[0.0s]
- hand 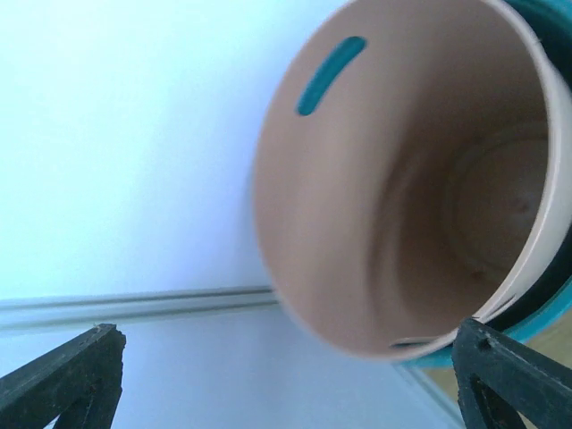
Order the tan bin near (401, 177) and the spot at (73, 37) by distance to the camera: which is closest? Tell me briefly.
Closer: the spot at (73, 37)
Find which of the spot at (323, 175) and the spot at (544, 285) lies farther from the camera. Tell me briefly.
The spot at (323, 175) is further away.
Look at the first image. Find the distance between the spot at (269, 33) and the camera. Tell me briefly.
I'd estimate 387 mm.
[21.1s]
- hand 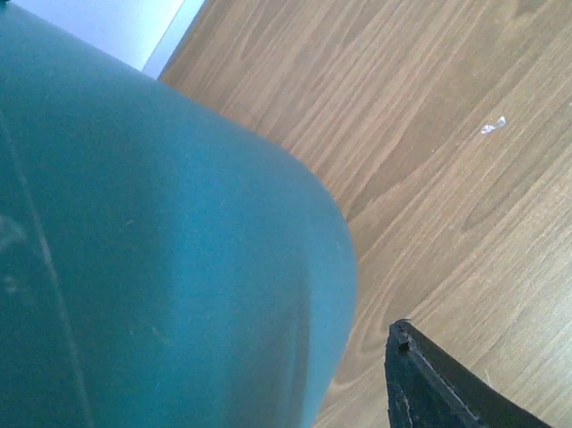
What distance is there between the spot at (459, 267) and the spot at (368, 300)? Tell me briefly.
I'd say 72 mm.
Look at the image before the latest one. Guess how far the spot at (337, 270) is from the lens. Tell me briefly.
The spot at (337, 270) sits about 309 mm away.
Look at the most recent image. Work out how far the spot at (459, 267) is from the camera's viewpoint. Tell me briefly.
280 mm, roughly.
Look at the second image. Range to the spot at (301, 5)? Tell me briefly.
315 mm from the camera.
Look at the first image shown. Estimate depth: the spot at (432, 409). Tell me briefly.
Maybe 477 mm.
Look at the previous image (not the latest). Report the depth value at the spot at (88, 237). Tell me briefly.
That's 395 mm.
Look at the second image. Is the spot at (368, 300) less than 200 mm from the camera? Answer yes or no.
no
